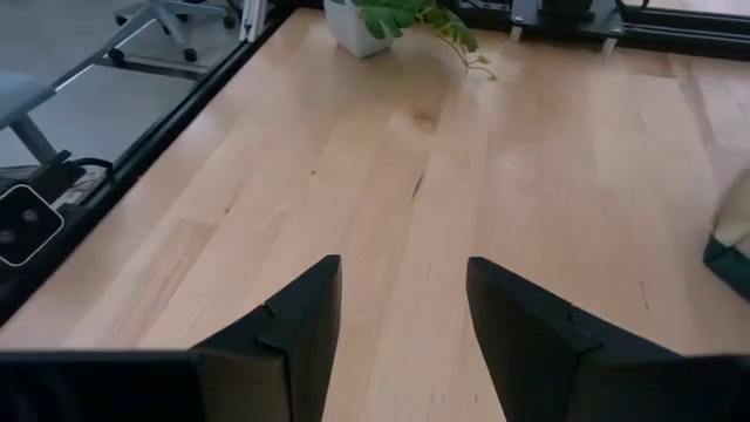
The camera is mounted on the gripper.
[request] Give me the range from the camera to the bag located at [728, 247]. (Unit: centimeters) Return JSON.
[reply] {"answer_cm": 24.4}
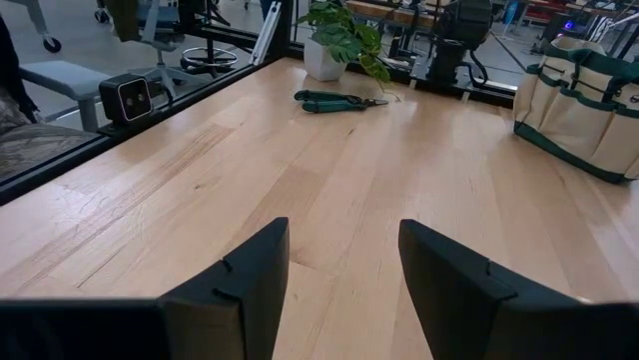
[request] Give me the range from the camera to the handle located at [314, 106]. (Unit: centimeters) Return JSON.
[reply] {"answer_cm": 48.5}
